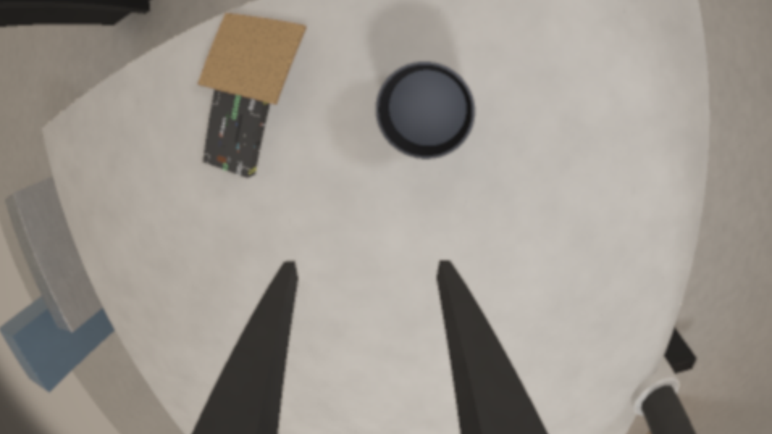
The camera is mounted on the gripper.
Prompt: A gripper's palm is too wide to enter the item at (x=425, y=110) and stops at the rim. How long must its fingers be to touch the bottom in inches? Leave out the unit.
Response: 2.4

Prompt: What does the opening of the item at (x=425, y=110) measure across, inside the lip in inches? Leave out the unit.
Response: 2.8

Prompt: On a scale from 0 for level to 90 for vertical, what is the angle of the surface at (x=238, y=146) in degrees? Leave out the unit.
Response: 0

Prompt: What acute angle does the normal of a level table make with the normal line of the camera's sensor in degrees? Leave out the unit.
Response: 22

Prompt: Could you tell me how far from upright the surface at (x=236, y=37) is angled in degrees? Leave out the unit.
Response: 76

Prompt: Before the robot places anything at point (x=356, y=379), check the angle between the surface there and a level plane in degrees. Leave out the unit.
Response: 0

